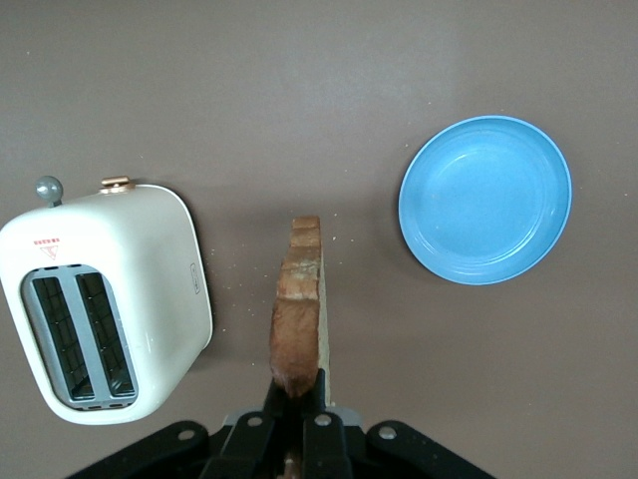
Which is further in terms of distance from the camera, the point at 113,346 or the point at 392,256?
the point at 392,256

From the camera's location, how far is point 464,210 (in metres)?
0.468

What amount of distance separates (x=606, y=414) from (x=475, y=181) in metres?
0.391

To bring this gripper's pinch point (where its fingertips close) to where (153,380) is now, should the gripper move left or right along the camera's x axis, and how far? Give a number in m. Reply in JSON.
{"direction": "left", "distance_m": 0.155}

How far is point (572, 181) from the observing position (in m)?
0.461

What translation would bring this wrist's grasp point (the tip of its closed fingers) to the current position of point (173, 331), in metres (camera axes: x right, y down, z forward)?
(-0.148, 0.031, 0.244)

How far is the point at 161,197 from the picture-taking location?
1.465 feet

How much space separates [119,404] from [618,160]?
0.615m

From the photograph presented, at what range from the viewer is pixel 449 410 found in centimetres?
54.9

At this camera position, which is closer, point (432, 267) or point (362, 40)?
point (362, 40)

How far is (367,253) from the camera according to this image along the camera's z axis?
495 millimetres

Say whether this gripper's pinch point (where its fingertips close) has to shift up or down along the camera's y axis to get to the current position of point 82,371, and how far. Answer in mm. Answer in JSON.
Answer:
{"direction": "down", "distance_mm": 73}

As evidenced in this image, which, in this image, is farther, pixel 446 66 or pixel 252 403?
pixel 252 403

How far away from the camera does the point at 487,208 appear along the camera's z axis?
0.466 metres

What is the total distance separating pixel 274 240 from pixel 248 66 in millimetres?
209

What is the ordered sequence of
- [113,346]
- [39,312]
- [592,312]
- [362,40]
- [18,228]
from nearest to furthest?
[18,228], [39,312], [113,346], [362,40], [592,312]

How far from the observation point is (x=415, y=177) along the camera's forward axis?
0.453 m

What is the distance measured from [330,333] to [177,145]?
12.28 inches

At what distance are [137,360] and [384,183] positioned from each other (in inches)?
12.97

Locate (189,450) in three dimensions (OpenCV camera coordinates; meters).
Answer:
(-0.036, 0.056, 0.104)

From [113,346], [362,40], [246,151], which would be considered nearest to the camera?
[113,346]

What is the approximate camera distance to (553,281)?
493 mm

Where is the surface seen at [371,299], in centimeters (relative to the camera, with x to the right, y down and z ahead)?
(6.4, 7.4, 51.1)

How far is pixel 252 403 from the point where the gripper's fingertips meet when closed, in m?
0.441

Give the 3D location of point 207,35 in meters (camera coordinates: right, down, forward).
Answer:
(-0.131, -0.238, 0.438)

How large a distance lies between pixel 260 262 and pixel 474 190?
11.04 inches

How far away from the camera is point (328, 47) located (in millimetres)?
435
